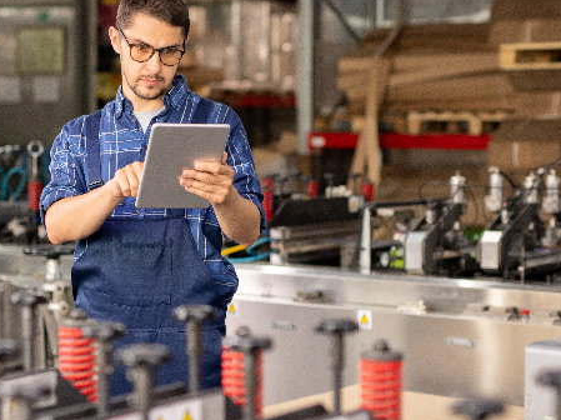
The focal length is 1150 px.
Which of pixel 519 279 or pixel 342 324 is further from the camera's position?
pixel 519 279

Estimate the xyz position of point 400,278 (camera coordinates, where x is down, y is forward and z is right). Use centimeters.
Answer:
(22, 369, 38)

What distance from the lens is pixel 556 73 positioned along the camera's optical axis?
556 cm

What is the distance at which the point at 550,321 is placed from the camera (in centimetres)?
334

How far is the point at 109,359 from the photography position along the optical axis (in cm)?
156

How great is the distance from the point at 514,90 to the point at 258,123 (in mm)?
3024

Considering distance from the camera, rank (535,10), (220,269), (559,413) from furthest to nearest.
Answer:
(535,10)
(220,269)
(559,413)

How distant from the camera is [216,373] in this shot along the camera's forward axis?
240cm

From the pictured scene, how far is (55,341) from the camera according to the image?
394cm

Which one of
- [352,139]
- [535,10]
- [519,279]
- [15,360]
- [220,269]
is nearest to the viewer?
[15,360]

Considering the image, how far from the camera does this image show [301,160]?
686cm

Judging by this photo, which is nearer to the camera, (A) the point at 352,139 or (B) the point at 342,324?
(B) the point at 342,324

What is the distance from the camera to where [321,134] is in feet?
22.2

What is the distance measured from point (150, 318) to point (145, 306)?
0.03 metres

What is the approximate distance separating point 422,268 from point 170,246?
1.48 m

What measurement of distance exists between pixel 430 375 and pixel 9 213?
2.13 metres

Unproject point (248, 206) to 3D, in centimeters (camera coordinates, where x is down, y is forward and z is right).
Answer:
(-1, 232, -7)

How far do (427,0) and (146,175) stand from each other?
565 centimetres

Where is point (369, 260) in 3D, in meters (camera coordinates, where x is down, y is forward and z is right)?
(0.17, 3.89, 0.30)

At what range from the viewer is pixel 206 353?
2.36 meters

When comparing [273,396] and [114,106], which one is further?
[273,396]

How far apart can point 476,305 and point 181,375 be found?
1431 mm

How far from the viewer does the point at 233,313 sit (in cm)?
408
